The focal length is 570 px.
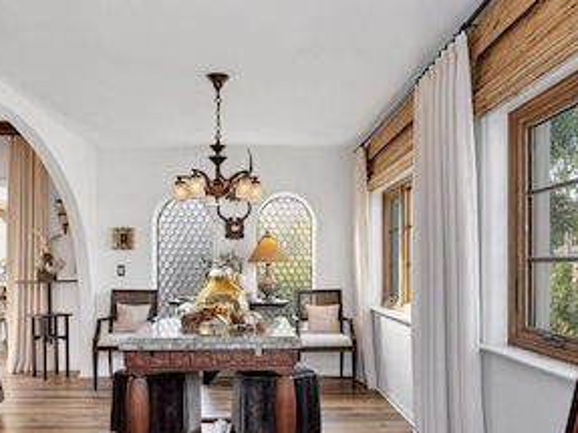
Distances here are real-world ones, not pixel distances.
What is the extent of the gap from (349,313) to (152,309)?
223 cm

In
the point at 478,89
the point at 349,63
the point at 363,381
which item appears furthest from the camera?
the point at 363,381

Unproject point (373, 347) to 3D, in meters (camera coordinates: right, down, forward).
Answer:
(0.86, 1.36, 5.81)

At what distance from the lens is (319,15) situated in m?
3.15

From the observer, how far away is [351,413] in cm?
470

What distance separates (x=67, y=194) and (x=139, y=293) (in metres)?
1.33

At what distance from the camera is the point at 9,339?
6.52 metres

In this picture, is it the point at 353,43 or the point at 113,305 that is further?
the point at 113,305

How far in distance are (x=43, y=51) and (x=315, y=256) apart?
3.87 meters

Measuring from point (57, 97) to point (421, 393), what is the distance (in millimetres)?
3541

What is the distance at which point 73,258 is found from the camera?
6.79 metres

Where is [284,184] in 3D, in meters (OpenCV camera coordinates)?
(-0.06, -0.35, 6.64)

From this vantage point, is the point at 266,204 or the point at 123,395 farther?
the point at 266,204

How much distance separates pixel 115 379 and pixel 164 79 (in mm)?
2140

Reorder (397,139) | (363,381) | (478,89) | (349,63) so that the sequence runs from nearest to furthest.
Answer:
(478,89)
(349,63)
(397,139)
(363,381)

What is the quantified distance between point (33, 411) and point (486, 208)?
3.95 m

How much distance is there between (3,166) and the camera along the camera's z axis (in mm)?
6972

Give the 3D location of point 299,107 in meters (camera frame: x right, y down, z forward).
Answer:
(0.07, -0.91, 5.00)

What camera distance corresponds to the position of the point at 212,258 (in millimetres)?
6607

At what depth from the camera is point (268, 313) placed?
6.47 meters

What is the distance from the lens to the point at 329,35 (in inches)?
135

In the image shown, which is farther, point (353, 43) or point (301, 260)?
point (301, 260)

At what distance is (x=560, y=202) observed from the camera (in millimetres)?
2711
